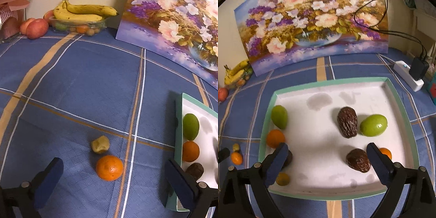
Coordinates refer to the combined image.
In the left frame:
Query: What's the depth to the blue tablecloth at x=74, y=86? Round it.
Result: about 9 in
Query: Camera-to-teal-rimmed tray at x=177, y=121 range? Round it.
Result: about 8 in
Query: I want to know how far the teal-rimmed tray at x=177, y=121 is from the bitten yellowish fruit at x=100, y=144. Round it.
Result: about 6 in
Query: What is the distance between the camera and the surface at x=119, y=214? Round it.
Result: about 5 in
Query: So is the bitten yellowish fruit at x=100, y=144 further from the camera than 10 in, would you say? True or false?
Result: false
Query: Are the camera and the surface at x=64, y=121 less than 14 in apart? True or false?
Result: true
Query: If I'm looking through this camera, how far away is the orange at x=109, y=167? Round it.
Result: about 5 in
